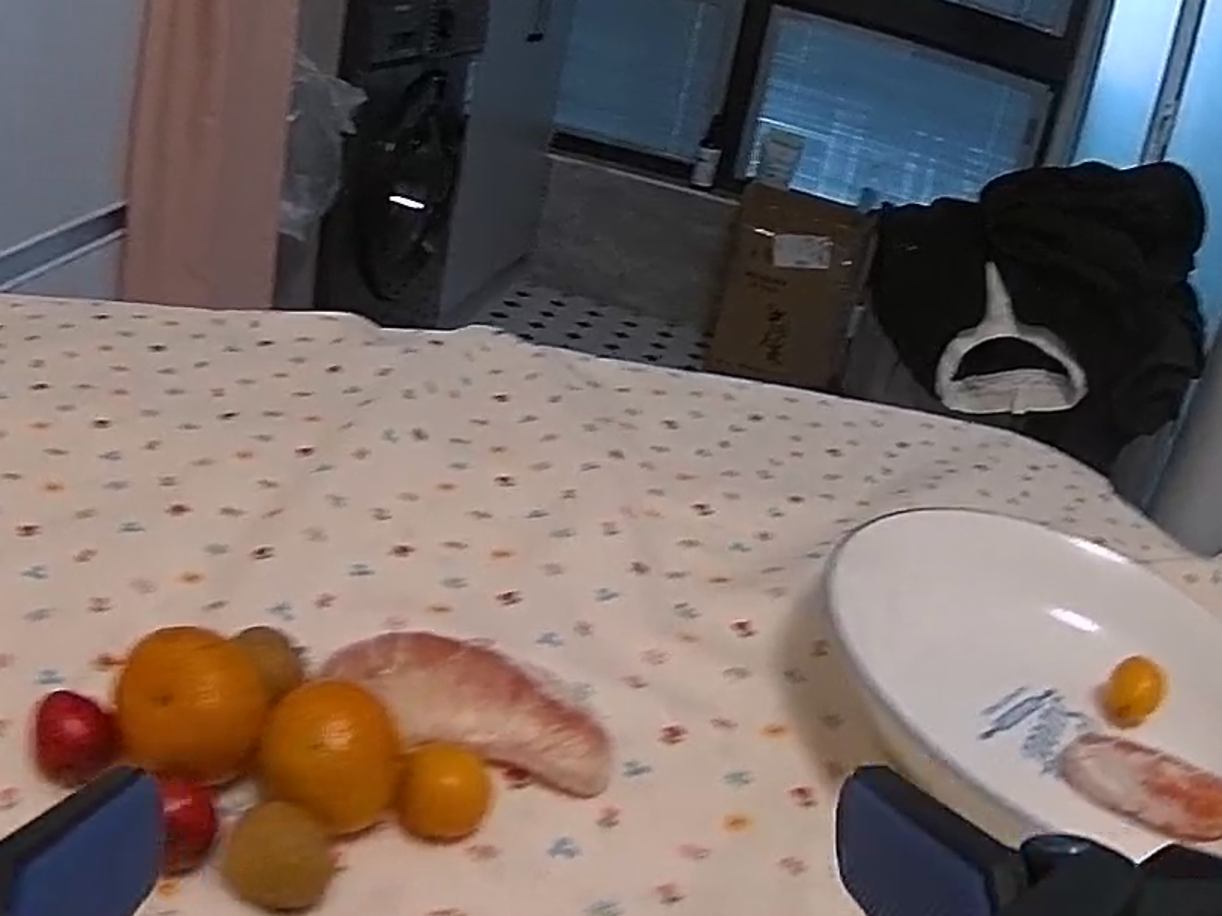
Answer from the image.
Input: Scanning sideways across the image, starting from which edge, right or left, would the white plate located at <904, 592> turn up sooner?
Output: Right.
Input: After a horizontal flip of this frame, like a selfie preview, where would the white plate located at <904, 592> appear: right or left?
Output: Left.
